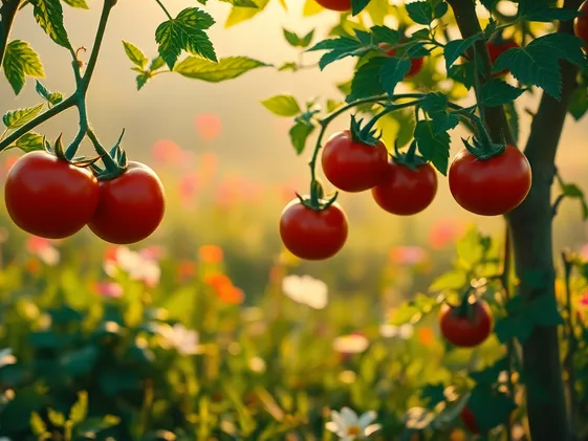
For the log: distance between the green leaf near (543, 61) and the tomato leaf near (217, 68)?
25.7cm
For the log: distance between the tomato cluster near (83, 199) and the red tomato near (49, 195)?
2.7cm
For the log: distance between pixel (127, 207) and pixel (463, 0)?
34.9cm
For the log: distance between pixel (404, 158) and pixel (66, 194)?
33.8cm
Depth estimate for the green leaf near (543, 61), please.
81.1cm
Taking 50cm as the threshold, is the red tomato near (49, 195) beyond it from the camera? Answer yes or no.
Yes
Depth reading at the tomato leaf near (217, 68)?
89.8cm
